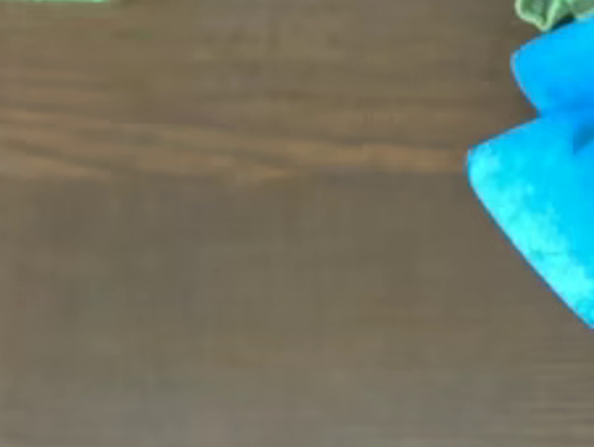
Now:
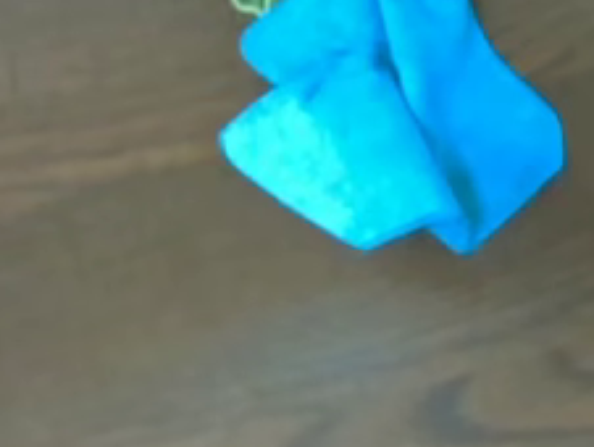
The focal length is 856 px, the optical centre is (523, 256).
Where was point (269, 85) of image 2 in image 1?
[534, 112]
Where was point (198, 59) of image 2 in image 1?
[462, 58]
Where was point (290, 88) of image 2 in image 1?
[558, 124]
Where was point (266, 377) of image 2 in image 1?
[455, 440]
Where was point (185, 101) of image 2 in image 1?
[439, 102]
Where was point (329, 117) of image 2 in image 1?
out of view
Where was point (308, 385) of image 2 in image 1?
out of view
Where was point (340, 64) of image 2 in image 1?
out of view
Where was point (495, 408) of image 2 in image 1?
out of view
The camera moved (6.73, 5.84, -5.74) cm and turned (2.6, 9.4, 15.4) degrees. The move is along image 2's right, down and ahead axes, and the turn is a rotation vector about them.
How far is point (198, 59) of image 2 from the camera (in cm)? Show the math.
Match in image 1: (462, 58)
Lens distortion: small
Without the rotation = (462, 58) rotated by (-2.6, -9.4, -15.4) degrees = (274, 136)
Shift in y = 136 − 59 = 77 px
Pixels from centre = 136 − 256 = -120 px
Depth = (focal length × move down − pixels from centre × move ahead) ÷ shift = (856 × 5.84 − (-120) × (-5.74)) ÷ 77 = (4999.04 − 688.8) ÷ 77 = 4310.24 ÷ 77 = 56.0 cm
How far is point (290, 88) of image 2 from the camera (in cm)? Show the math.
Match in image 1: (558, 124)
Lens distortion: small
Without the rotation = (558, 124) rotated by (-2.6, -9.4, -15.4) degrees = (387, 176)
Shift in x = 387 − 290 = 97 px
Pixels from centre = 387 − 523 = -136 px
Depth = (focal length × move right − pixels from centre × move ahead) ÷ shift = (856 × 6.73 − (-136) × (-5.74)) ÷ 97 = (5760.88 − 780.64) ÷ 97 = 4980.24 ÷ 97 = 51.3 cm
